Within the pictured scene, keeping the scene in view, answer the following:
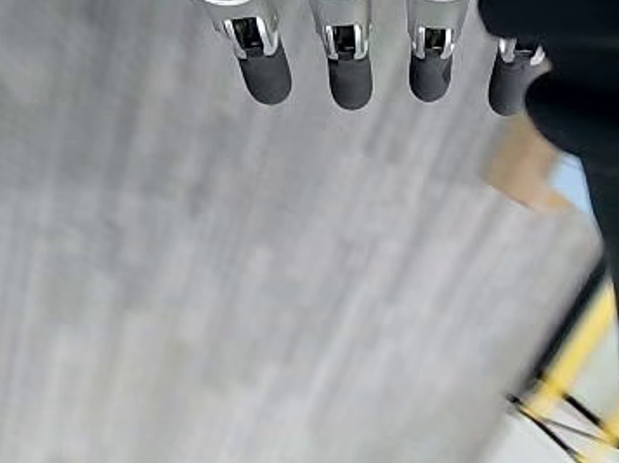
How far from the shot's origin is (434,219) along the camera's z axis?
104.6 cm

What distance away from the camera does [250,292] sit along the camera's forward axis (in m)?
0.853

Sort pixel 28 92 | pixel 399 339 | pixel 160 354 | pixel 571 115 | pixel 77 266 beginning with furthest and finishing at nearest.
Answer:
pixel 399 339, pixel 160 354, pixel 77 266, pixel 28 92, pixel 571 115

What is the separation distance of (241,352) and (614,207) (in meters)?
0.892

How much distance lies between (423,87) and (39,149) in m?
0.457

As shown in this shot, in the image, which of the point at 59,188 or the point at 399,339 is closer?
the point at 59,188

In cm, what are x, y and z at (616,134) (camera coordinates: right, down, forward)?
(3.4, -1.1, 5.6)

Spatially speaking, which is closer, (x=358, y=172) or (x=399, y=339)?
(x=358, y=172)

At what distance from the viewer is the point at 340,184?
2.741 feet

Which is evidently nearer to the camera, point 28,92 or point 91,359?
point 28,92

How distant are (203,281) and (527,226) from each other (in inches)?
36.06

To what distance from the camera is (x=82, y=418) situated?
794 mm

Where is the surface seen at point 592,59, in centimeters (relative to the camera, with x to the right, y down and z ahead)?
(3.3, -2.0, 6.0)

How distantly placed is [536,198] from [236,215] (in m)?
0.588

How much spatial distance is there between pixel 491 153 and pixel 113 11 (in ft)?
2.518

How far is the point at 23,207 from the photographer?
0.572 meters

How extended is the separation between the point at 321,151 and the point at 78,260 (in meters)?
0.334

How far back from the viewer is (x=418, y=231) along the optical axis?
3.407 ft

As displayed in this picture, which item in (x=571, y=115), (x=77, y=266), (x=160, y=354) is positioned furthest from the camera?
(x=160, y=354)

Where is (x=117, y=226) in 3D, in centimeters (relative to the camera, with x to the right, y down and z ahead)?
(-21.4, -0.7, 64.7)

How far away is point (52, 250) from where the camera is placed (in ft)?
2.033

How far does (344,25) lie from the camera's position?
0.514 feet

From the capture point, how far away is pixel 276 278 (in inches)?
34.26
